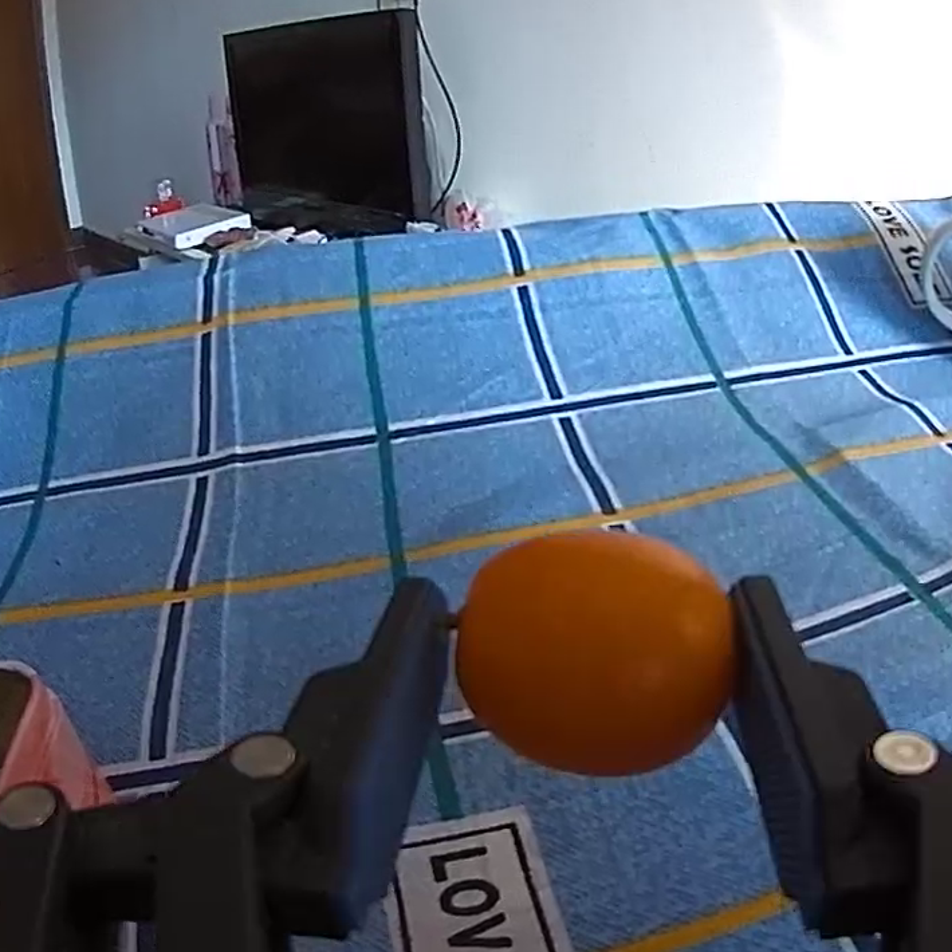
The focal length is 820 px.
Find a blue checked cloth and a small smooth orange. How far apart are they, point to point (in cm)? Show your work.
Blue checked cloth: pixel (164, 488), depth ~ 30.5 cm
Small smooth orange: pixel (596, 645), depth ~ 10.0 cm
Gap across the image ~ 17.5 cm
Depth gap = 30.5 - 10.0 = 20.5 cm
Distance = sqrt(gap across the image**2 + depth gap**2) = sqrt(17.5**2 + 20.5**2) = 27.0 cm
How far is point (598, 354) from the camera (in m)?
0.39
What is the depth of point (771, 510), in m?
0.29
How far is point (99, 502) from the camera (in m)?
0.29
